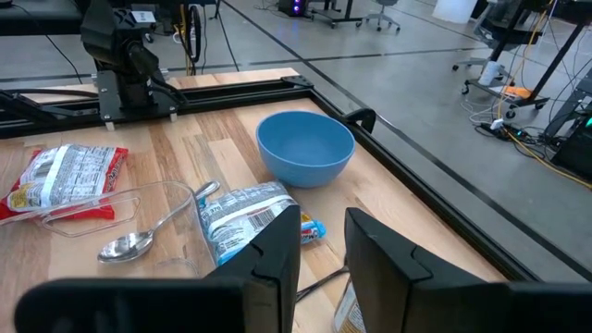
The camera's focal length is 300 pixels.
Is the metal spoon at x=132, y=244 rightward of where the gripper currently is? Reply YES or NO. NO
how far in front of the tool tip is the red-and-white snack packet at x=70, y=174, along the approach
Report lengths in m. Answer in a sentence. The forward distance from the fingertips along the tool axis to the red-and-white snack packet at x=70, y=174 is 0.259 meters.
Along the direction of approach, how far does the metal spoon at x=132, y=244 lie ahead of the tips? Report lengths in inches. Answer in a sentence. The axial distance from the jaws to the metal spoon at x=132, y=244 is 7.5 inches.
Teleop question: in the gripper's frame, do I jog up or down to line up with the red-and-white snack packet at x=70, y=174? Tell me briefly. Move the gripper down.
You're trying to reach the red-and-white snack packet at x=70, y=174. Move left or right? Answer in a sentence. In the photo, the red-and-white snack packet at x=70, y=174 is found to the left of the gripper.
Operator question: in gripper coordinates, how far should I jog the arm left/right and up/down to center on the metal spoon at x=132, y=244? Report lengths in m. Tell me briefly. Move the gripper 0.197 meters left and 0.145 meters down.
